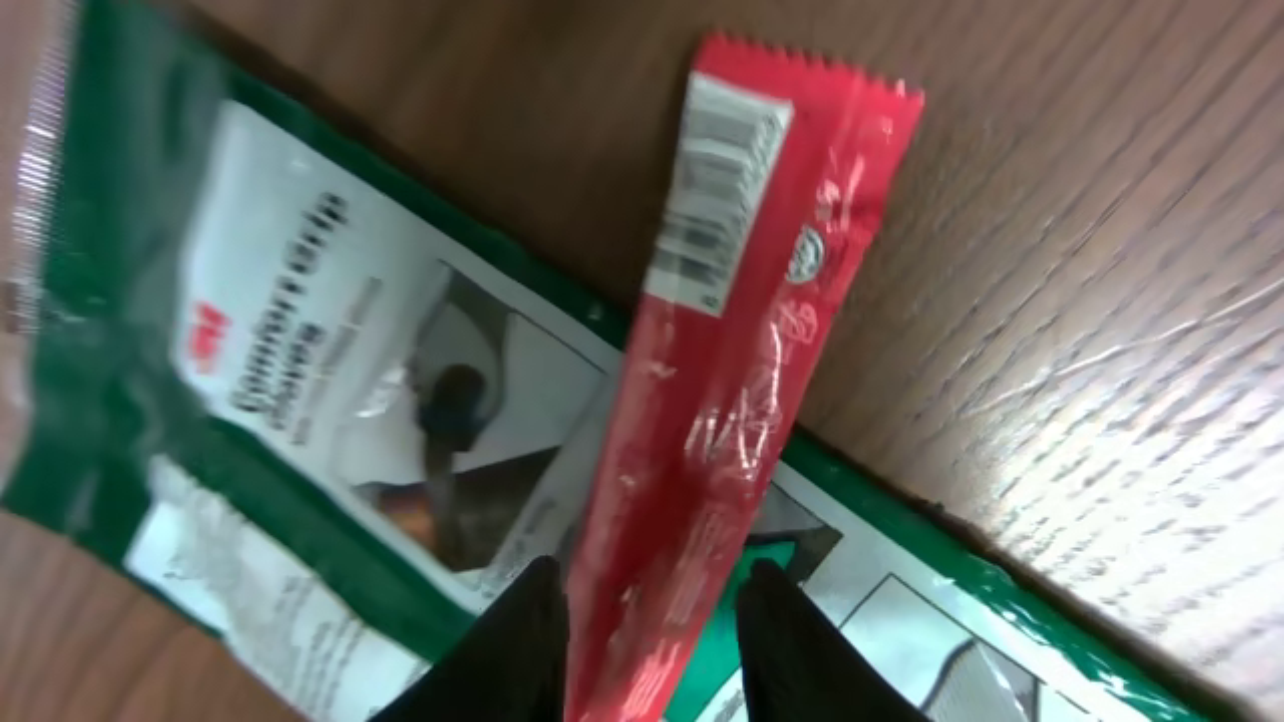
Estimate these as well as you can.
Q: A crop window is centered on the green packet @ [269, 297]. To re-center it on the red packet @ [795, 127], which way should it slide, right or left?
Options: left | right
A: right
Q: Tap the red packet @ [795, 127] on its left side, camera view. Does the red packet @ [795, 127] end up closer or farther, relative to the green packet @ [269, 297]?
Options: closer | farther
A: farther
